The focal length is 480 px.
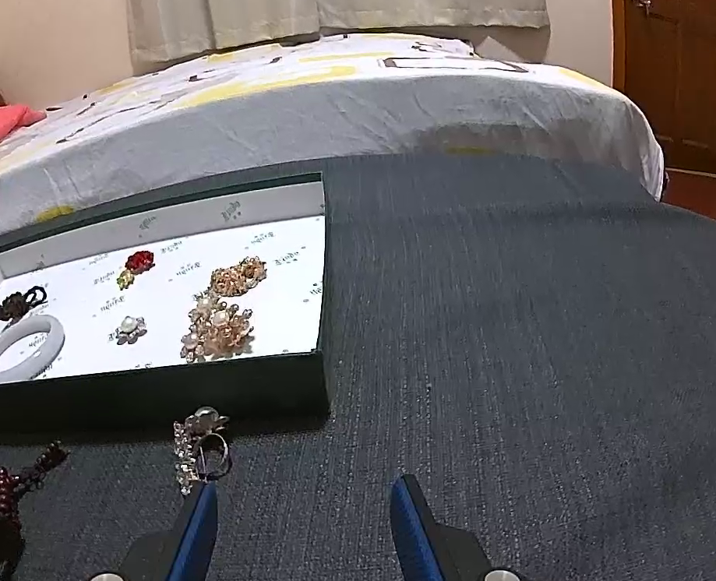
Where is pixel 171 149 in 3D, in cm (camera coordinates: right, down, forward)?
(-23.4, -19.1, 56.8)

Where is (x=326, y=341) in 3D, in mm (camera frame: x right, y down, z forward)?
(-16, 26, 239)

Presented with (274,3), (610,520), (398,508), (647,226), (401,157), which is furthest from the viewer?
(274,3)

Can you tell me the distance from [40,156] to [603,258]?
0.728 meters

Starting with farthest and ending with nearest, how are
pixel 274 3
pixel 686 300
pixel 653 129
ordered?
pixel 653 129 > pixel 274 3 > pixel 686 300

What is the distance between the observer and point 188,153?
1.868 feet

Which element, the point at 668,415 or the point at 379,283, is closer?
the point at 668,415

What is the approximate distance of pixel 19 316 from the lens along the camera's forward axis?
0.304 meters

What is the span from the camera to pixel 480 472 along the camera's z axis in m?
0.169

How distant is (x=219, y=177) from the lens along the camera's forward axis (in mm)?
545

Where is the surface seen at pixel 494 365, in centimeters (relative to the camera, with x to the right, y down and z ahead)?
(6.4, 3.3, 21.6)

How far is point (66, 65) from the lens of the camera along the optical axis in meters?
1.731

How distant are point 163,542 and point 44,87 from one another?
2.442 m

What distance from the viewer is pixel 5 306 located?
0.987ft

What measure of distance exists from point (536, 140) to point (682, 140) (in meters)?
2.041

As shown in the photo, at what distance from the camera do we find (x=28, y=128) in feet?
4.274

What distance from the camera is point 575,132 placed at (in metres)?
0.546

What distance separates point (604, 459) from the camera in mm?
166

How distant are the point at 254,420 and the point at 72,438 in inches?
3.81

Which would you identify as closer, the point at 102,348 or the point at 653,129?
the point at 102,348

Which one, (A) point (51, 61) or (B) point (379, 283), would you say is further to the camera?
(A) point (51, 61)

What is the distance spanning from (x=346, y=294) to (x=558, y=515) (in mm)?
169

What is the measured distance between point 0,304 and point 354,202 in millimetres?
322
